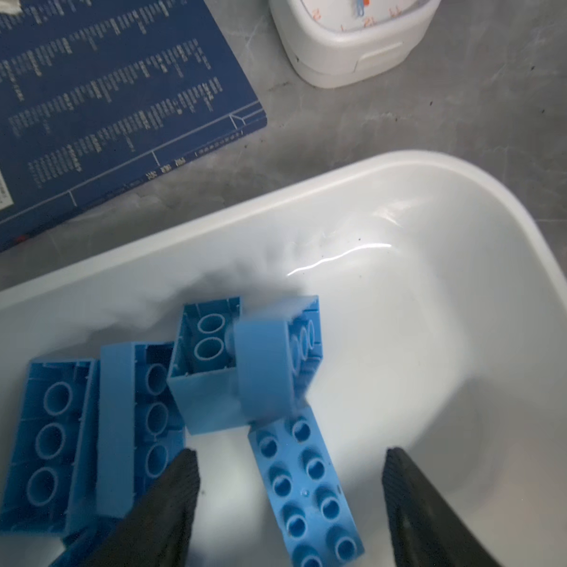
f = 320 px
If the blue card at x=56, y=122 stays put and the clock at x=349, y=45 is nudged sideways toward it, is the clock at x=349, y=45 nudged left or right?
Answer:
left
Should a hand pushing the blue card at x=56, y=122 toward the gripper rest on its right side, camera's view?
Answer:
no
